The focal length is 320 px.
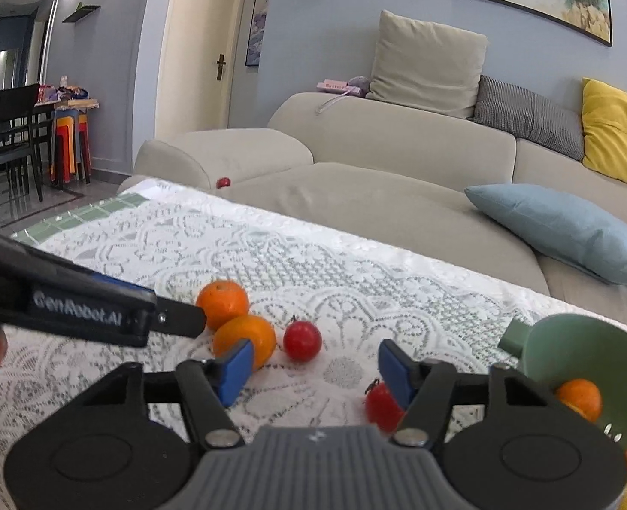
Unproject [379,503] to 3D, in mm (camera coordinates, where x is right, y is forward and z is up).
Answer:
(9, 35, -35)

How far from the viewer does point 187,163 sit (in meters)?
0.736

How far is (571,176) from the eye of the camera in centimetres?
88.7

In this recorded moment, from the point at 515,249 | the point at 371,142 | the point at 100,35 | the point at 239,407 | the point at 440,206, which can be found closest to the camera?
the point at 239,407

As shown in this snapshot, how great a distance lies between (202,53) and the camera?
224.3cm

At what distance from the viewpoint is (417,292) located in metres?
0.358

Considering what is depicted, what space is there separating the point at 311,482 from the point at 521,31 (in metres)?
1.592

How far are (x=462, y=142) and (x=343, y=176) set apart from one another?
0.536 m

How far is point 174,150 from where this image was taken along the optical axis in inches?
29.70

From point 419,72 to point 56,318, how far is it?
134.6 centimetres

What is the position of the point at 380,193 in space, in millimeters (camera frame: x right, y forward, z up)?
(153, 714, 141)

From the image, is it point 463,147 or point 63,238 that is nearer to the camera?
point 63,238

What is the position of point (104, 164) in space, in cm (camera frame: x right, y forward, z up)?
(-168.5, 213.2, 74.5)

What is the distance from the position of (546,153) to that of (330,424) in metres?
1.240

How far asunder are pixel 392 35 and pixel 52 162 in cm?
256.2

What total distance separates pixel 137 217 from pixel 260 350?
0.375 meters

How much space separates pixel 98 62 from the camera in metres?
1.798

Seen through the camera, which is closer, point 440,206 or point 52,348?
point 52,348

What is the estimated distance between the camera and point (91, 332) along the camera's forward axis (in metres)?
0.088

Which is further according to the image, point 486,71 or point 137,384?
point 486,71

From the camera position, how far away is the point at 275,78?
144.3 cm

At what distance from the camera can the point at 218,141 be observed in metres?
0.871

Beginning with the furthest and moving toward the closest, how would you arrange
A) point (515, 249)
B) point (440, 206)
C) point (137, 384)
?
point (440, 206), point (515, 249), point (137, 384)
